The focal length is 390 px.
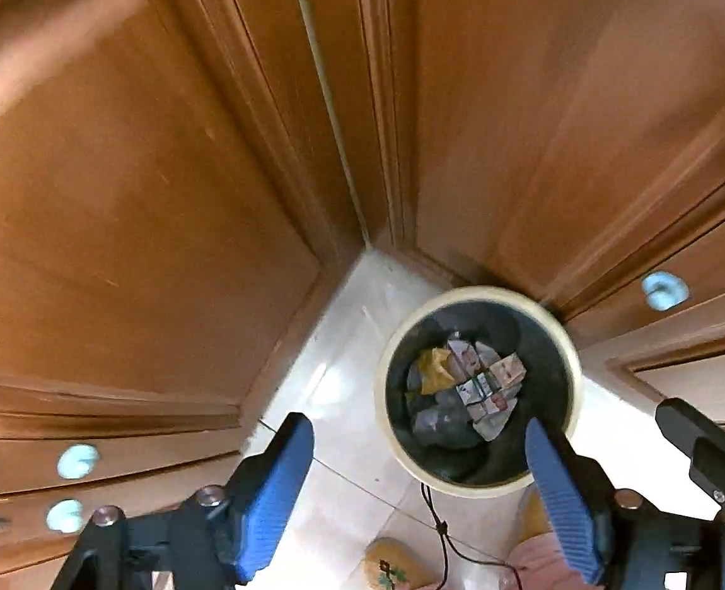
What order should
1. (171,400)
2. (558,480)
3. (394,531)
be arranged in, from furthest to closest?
1. (394,531)
2. (171,400)
3. (558,480)

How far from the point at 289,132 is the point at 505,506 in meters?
0.643

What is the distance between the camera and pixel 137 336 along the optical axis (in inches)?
10.94

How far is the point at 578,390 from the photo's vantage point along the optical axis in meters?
0.399

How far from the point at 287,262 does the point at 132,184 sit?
27.0 centimetres

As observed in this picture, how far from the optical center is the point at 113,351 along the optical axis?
0.255 metres

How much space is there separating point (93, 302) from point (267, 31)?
0.215 meters

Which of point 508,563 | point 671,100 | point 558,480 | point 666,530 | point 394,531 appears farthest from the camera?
point 394,531

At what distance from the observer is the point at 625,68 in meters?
0.135

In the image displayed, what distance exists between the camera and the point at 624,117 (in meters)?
0.162

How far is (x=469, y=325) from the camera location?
0.555m

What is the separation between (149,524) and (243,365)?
448mm

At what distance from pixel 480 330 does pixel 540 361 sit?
107 millimetres

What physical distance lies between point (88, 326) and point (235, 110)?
0.596 feet

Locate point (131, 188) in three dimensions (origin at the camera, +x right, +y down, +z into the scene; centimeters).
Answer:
(-14.5, -6.7, 20.5)

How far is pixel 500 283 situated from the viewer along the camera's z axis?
0.464 meters

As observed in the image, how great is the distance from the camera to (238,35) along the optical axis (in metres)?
0.203

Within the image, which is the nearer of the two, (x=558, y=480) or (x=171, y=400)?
(x=558, y=480)

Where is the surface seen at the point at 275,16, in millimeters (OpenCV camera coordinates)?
(-67, -192, 214)

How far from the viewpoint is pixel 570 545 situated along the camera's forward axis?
2.53 inches

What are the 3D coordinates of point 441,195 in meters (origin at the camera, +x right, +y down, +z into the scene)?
(0.078, -0.100, 0.378)

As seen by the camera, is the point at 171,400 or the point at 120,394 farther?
the point at 171,400

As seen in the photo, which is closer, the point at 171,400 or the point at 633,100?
the point at 633,100
